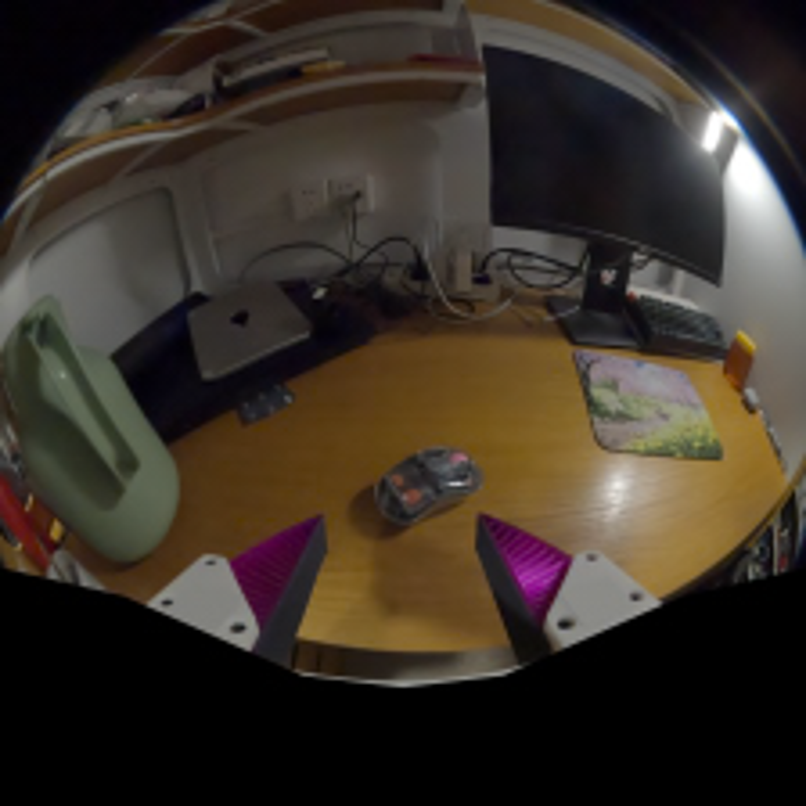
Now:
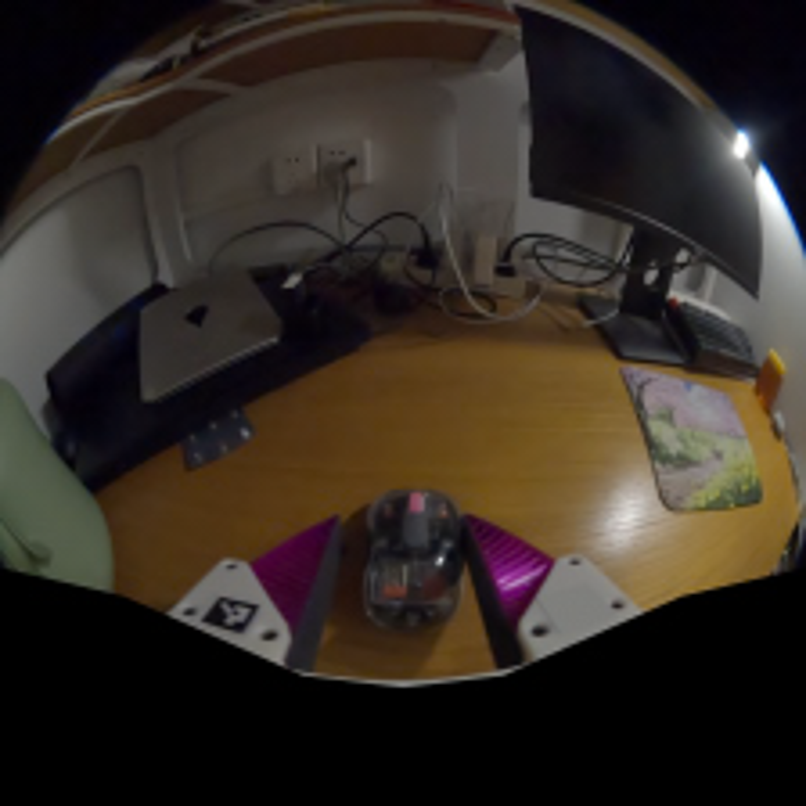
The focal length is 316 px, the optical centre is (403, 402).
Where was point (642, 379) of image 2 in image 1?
[591, 359]
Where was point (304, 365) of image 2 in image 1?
[328, 353]
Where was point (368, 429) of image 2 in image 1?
[376, 393]
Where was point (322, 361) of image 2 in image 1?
[341, 351]
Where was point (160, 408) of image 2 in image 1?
[216, 384]
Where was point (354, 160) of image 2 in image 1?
[359, 193]
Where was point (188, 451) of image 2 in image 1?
[243, 413]
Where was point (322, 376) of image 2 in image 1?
[341, 361]
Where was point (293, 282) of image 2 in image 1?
[319, 294]
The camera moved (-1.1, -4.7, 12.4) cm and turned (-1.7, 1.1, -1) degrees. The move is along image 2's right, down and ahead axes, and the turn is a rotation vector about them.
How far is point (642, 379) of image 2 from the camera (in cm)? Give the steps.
In image 1: (591, 359)
Lens distortion: too large to triangulate
Depth ≈ 31.8 cm
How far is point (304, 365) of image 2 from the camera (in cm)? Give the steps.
In image 1: (328, 353)
Lens distortion: small
With the camera's turn undone = (328, 353) rotated by (1.7, -1.1, 1) degrees = (322, 342)
Disparity in y = 342 - 365 = -23 px
Pixels from centre = 342 - 402 = -60 px
Depth = (focal length × move down - pixels from centre × move ahead) / disparity = (316 × (-4.7) - (-60) × 12.4) / (-23) = (-1485.2 - (-744)) / (-23) = -741.2 / (-23) = 32.2 cm
